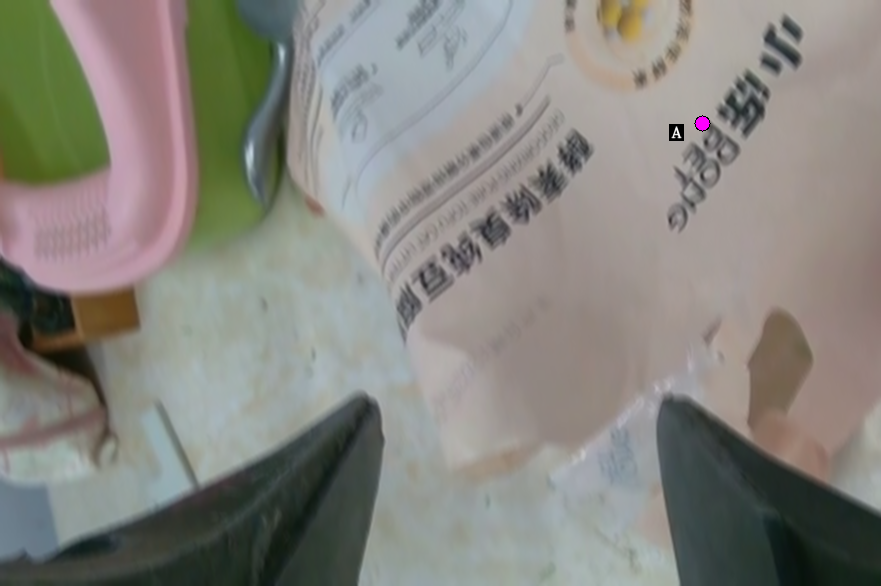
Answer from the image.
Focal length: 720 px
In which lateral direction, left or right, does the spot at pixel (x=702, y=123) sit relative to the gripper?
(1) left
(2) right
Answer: (2)
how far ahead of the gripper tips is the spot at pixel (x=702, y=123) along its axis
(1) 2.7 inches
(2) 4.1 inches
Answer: (2)
